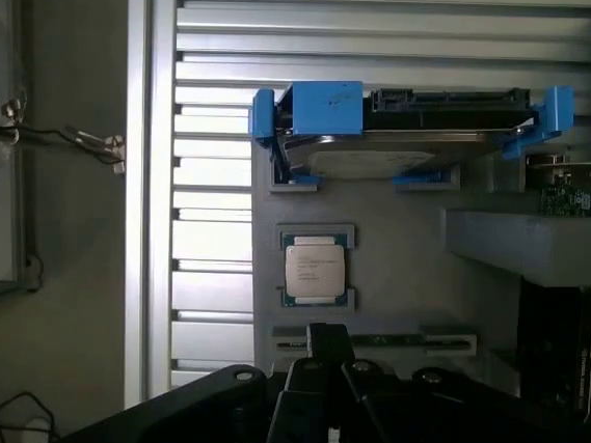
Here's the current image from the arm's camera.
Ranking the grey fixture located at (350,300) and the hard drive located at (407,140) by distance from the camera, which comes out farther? The grey fixture.
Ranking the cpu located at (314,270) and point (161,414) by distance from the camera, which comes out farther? The cpu located at (314,270).
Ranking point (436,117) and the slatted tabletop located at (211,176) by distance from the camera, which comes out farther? The slatted tabletop located at (211,176).
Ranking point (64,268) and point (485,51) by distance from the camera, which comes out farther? Point (64,268).
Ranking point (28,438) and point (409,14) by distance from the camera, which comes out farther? Point (28,438).
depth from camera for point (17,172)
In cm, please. 105.8 cm.
